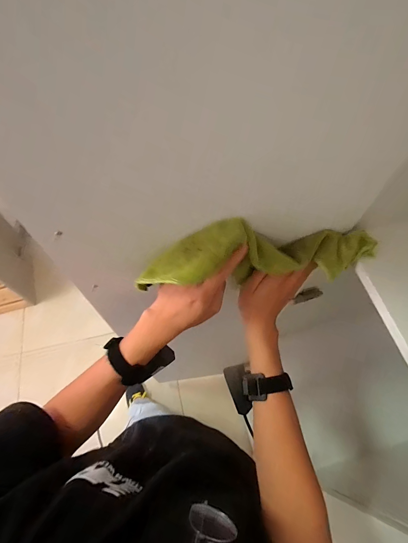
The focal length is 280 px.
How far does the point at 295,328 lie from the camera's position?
3.202ft

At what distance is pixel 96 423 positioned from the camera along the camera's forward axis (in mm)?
390

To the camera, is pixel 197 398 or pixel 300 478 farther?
pixel 197 398

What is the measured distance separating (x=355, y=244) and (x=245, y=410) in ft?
0.932

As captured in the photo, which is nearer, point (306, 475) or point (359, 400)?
point (306, 475)

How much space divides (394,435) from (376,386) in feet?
0.396

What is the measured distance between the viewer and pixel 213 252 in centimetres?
31.4

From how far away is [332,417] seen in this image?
870 millimetres

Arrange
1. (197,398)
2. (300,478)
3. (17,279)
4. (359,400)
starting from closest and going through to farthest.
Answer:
(300,478) → (359,400) → (197,398) → (17,279)

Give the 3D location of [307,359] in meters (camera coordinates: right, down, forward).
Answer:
(0.352, 0.299, 0.951)

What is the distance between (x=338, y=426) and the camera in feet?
2.804

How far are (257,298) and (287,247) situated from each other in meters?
0.086

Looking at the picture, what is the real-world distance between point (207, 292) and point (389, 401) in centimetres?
73.5

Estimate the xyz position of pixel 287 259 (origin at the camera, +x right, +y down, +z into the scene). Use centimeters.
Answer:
(10.4, -1.5, 34.4)

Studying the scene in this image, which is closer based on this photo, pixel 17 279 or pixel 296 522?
pixel 296 522

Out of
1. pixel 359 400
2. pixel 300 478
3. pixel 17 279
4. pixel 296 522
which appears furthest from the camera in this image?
pixel 17 279

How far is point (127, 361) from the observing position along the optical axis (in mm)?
372

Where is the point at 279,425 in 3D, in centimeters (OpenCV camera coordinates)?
(10.2, 21.0, 37.9)

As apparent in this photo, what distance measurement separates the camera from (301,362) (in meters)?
0.962

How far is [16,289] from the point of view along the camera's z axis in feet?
5.696

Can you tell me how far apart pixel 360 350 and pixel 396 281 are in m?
0.290

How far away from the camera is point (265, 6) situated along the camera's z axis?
15.28 inches

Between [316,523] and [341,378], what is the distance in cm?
65.3
